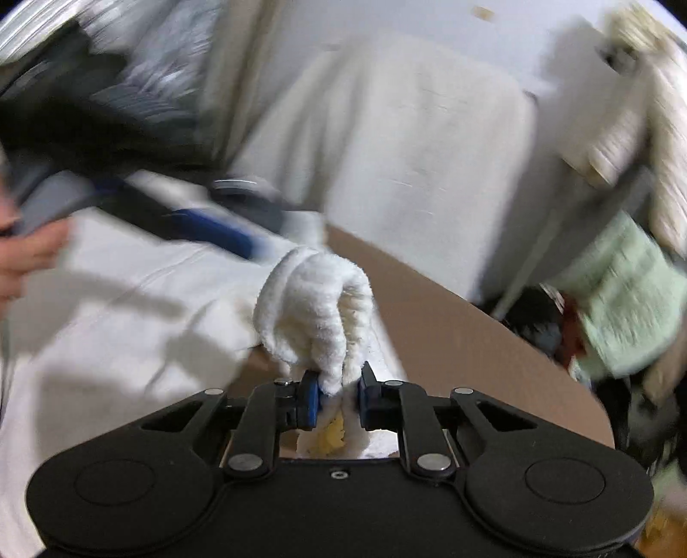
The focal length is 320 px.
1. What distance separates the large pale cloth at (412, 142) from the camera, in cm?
around 73.5 cm
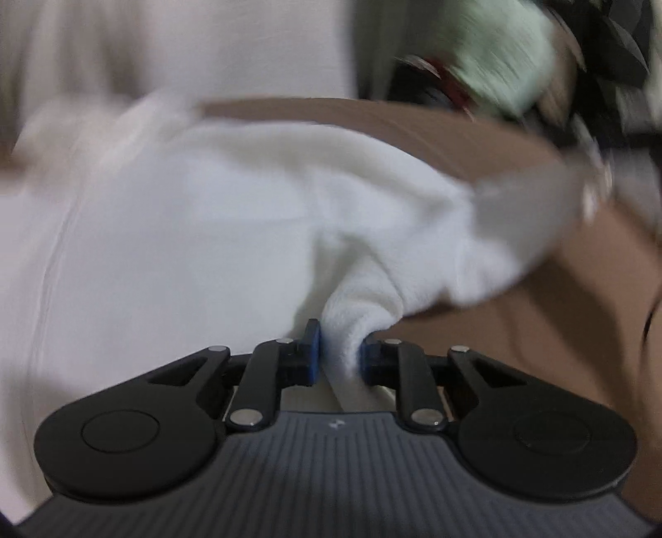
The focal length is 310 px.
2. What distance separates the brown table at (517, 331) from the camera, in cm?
around 20.3 cm
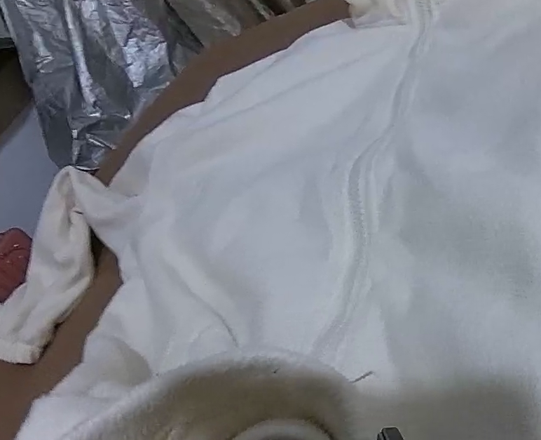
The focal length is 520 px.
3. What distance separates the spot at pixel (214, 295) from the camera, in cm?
around 29.4 cm
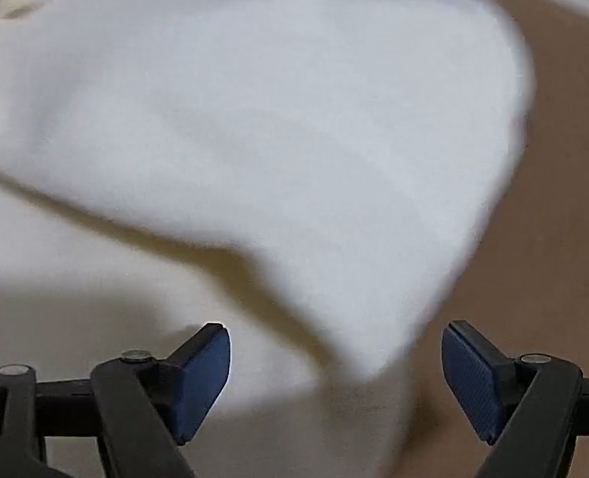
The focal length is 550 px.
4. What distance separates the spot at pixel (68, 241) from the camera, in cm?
around 19.5 cm
